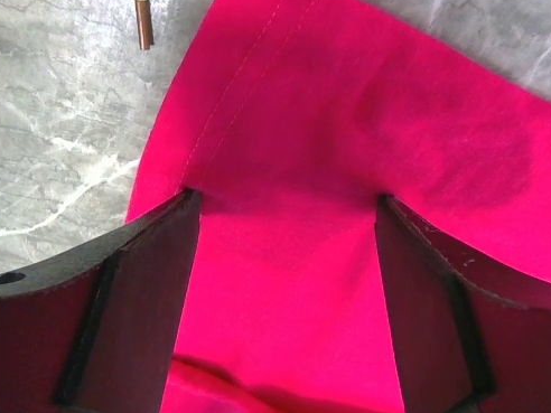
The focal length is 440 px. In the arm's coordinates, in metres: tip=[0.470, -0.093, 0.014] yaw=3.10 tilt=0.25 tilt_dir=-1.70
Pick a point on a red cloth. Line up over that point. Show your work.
Red cloth: at (309, 106)
Spot straight below the gripper: (286, 200)
Gap right in the image ≈ 0.007 m
Gap up in the image ≈ 0.036 m
Image right, in the arm's axes = (cos(yaw), sin(yaw)) = (cos(3.10), sin(3.10)) = (-0.999, 0.042)
Image up, in the arm's axes = (-sin(yaw), cos(yaw)) = (-0.042, -0.999)
Move = gap right * image right + gap up * image up = 0.007 * (-0.999, 0.042) + 0.036 * (-0.042, -0.999) = (-0.009, -0.036) m
New position = tip + move = (0.470, -0.093) + (-0.009, -0.036) = (0.461, -0.129) m
Length of the move = sqrt((-0.009)^2 + (-0.036)^2) = 0.037 m
Lined up before the move (within 0.02 m)? 0.037 >= 0.02, so no
